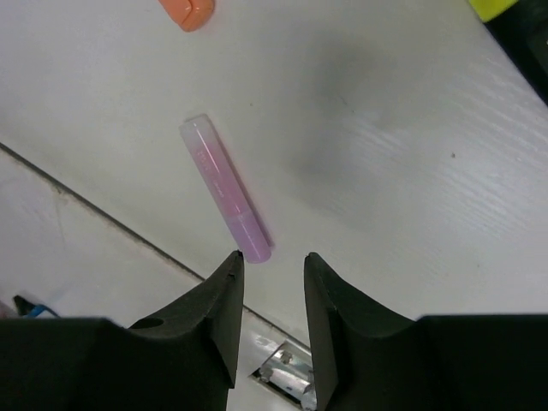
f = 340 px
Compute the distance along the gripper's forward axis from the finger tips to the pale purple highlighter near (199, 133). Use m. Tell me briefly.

Roughly 0.106 m.

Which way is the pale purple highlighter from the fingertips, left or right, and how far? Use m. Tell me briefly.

From here, 0.050 m to the left.

